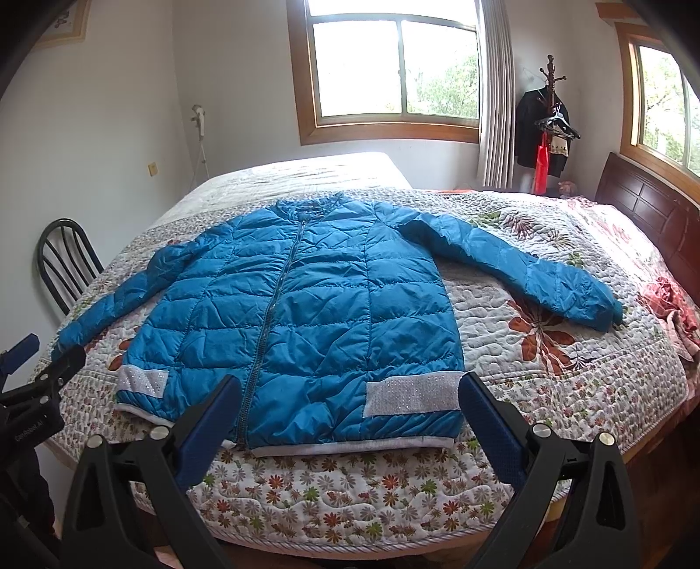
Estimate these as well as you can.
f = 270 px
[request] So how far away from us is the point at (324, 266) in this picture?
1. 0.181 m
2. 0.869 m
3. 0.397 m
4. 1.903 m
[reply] 3
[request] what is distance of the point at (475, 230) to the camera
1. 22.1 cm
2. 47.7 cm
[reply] 2
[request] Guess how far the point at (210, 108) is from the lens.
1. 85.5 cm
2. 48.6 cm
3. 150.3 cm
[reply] 3
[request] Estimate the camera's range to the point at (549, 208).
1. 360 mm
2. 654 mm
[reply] 2
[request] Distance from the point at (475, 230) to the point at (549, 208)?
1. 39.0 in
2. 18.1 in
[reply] 2
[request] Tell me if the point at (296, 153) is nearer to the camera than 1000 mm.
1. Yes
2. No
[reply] 2
